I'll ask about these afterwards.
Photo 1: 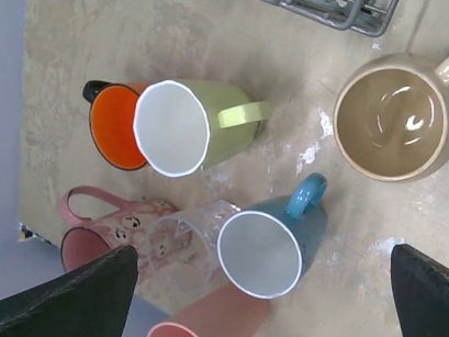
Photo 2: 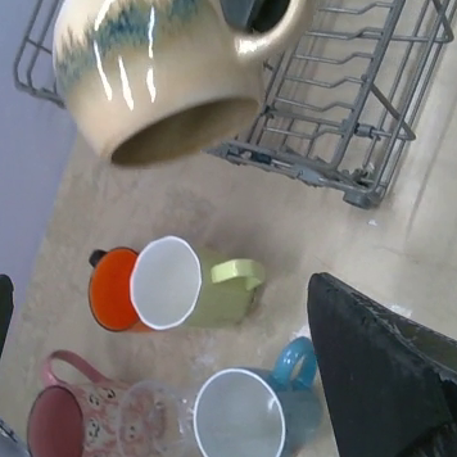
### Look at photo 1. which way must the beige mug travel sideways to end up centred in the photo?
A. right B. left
B. left

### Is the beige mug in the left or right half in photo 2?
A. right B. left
B. left

